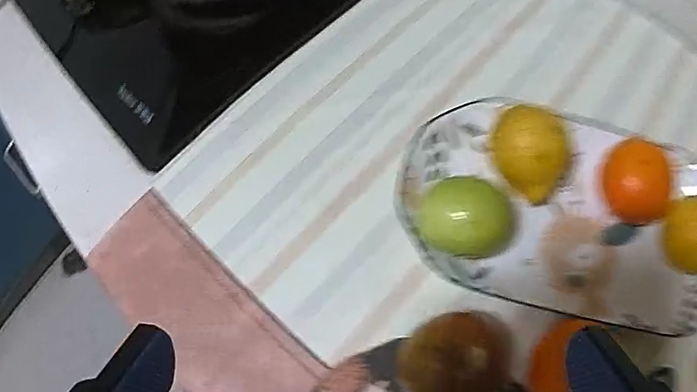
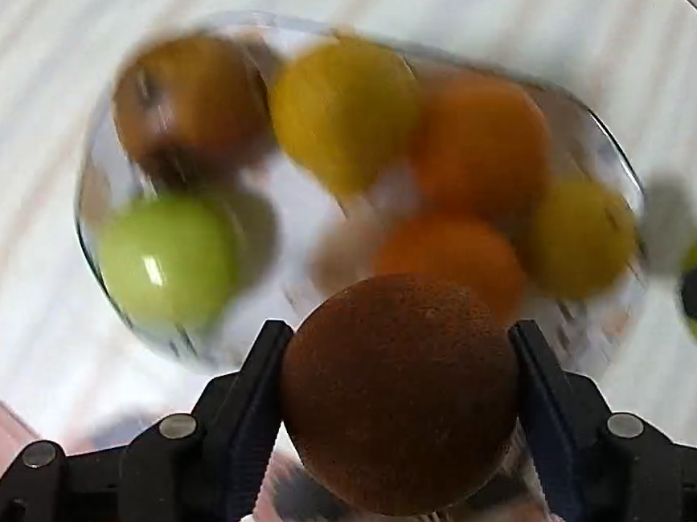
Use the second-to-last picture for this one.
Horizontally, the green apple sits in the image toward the right.
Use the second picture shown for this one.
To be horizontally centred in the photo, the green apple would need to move right.
